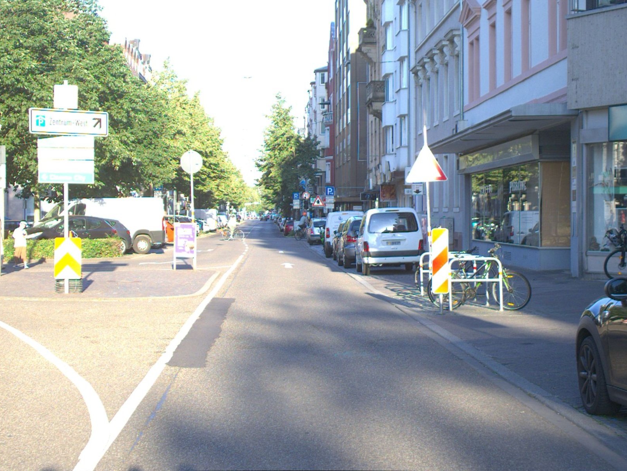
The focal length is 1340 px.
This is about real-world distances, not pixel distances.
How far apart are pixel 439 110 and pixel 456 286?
38000 millimetres

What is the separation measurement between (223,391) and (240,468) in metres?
3.57

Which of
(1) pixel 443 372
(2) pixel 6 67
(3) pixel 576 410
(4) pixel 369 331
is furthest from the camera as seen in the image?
(2) pixel 6 67

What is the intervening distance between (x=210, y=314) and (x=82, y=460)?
488 inches

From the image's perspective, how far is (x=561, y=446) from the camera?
363 inches

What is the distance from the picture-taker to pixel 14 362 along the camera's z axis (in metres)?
14.0

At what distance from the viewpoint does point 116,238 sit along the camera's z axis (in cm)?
4619

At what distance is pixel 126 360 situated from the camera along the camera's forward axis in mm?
14320

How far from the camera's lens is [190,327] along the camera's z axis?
60.5 feet

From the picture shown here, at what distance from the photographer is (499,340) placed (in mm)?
16870

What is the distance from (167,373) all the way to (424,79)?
167 ft

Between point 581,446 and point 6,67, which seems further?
point 6,67

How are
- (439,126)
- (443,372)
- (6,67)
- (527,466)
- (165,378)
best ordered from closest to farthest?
1. (527,466)
2. (165,378)
3. (443,372)
4. (6,67)
5. (439,126)

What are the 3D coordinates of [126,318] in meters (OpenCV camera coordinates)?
(-2.75, 1.21, 19.73)

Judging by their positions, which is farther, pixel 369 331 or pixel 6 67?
pixel 6 67

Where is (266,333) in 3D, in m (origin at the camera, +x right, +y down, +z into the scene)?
(-0.62, 1.29, 17.81)

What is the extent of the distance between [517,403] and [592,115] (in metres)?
19.1

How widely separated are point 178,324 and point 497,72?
25557mm

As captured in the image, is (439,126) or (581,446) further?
(439,126)

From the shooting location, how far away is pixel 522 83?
3787cm

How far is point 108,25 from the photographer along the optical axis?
55.5 m

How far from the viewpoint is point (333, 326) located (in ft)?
62.7

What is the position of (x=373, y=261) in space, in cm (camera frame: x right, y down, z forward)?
(162, 69, 3643)
